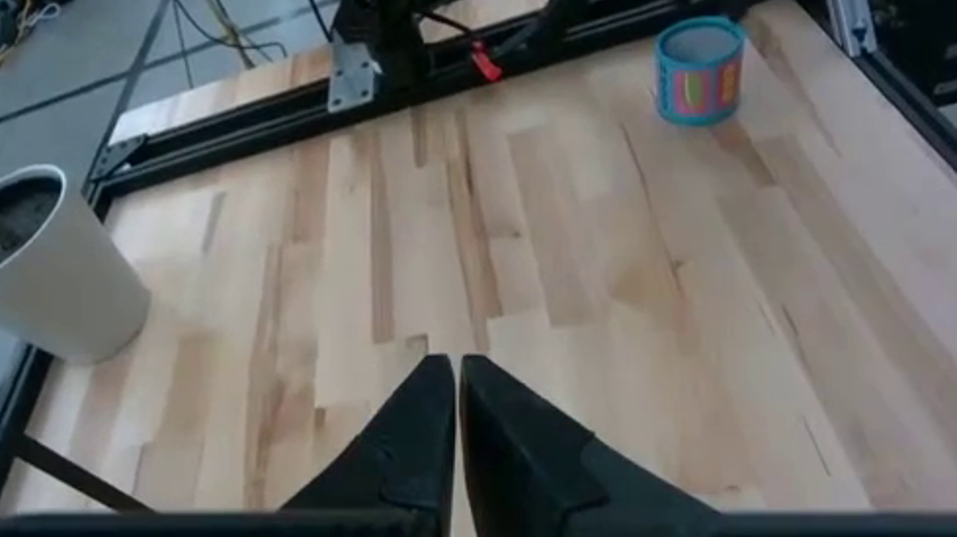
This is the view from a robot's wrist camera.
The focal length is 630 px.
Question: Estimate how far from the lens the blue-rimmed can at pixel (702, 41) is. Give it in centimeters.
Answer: 50.0 centimeters.

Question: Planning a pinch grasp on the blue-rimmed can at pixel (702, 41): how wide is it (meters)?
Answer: 0.060 meters.

